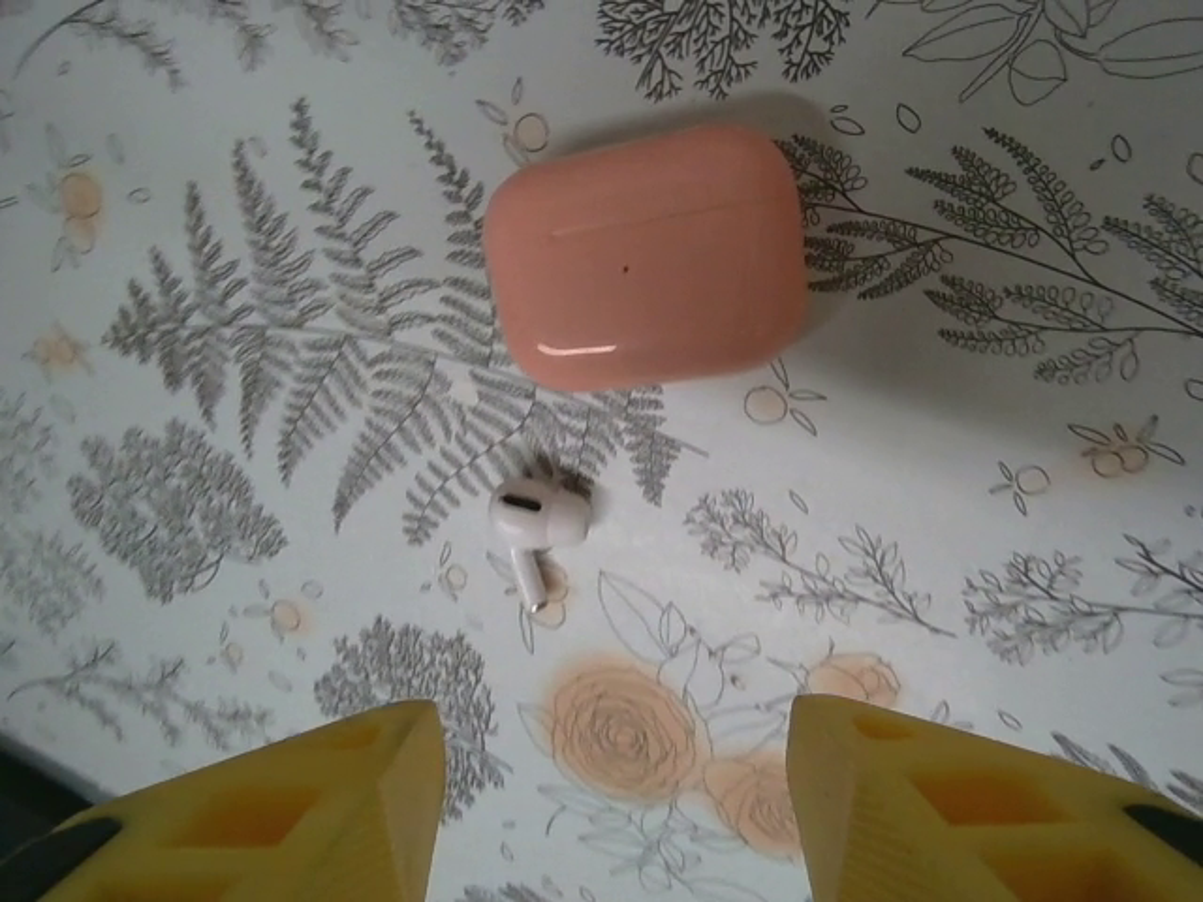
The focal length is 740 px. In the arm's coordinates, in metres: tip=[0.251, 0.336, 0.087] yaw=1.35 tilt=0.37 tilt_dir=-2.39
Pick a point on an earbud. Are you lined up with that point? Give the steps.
Earbud: pixel (536, 515)
Going straight down, the gripper lands at: (714, 538)
Error right in the image ≈ -0.035 m
Error up in the image ≈ 0.006 m
Image right, in the arm's axes = (cos(yaw), sin(yaw)) = (cos(1.35), sin(1.35)) = (0.219, 0.976)
Image up, in the arm's axes = (-sin(yaw), cos(yaw)) = (-0.976, 0.219)
Move = error right · image right + error up · image up = -0.035 · (0.219, 0.976) + 0.006 · (-0.976, 0.219) = (-0.014, -0.033) m
New position = tip + move = (0.251, 0.336) + (-0.014, -0.033) = (0.237, 0.303) m
Length of the move = √((-0.014)² + (-0.033)²) = 0.036 m
Lined up (within 0.02 m)? 0.036 ≥ 0.02, so no
